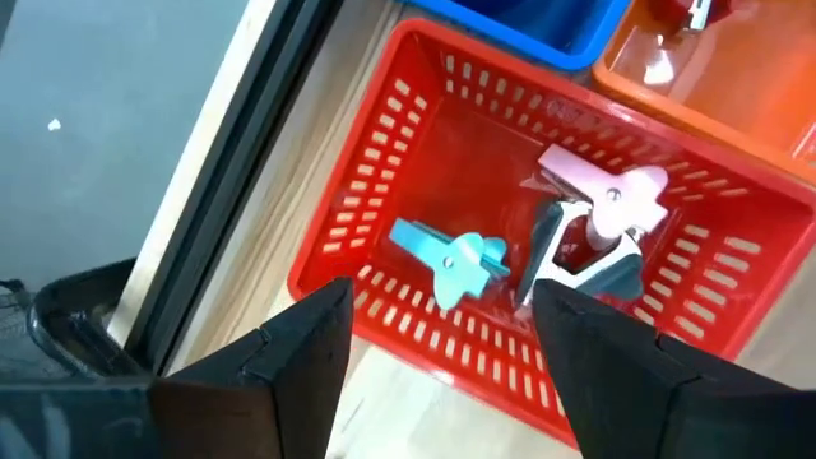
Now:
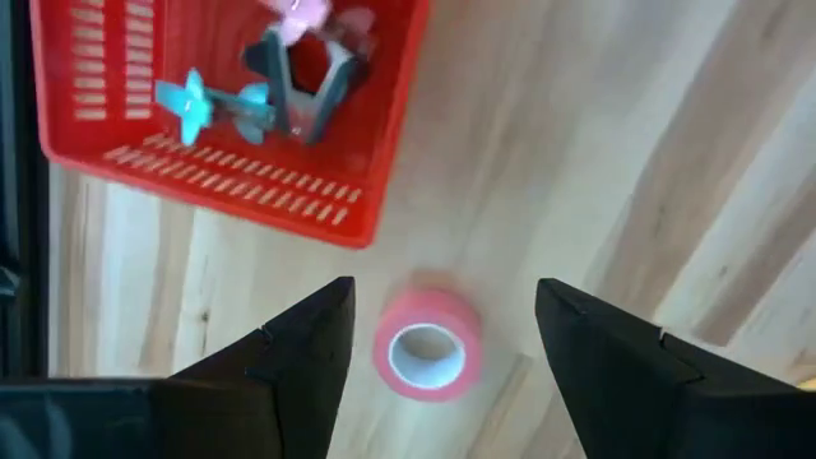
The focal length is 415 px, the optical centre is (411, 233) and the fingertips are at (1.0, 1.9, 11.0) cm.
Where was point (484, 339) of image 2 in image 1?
out of view
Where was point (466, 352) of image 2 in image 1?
out of view
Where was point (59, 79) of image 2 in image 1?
[331, 214]
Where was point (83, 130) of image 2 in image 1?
[323, 263]
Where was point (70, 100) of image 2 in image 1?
[328, 232]
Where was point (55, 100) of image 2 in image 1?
[319, 234]
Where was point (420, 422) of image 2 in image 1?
out of view
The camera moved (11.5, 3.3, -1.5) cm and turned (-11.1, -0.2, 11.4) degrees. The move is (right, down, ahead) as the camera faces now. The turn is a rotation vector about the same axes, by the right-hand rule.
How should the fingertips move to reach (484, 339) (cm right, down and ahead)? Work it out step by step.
Match in image 1: out of view, so can't triangulate
Depth ≈ 24.2 cm
Right of the camera = (x − centre x) × depth ÷ focal length = (484 − 411) × 24.2 ÷ 415 = 4.3 cm
Down from the camera = (y − centre y) × depth ÷ focal length = (339 − 233) × 24.2 ÷ 415 = 6.2 cm
From the fingertips = (right, down, depth) − fingertips = (4.3, 6.2, 24.2) − (1.0, 1.9, 11.0) = (3.3, 4.3, 13.2) cm
Between the fingers? no
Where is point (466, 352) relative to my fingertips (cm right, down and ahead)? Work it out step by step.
Match in image 1: out of view, so can't triangulate
Depth ≈ 21.9 cm
Right of the camera = (x − centre x) × depth ÷ focal length = (466 − 411) × 21.9 ÷ 415 = 2.9 cm
Down from the camera = (y − centre y) × depth ÷ focal length = (352 − 233) × 21.9 ÷ 415 = 6.3 cm
From the fingertips = (right, down, depth) − fingertips = (2.9, 6.3, 21.9) − (1.0, 1.9, 11.0) = (1.9, 4.4, 10.9) cm
Between the fingers? no
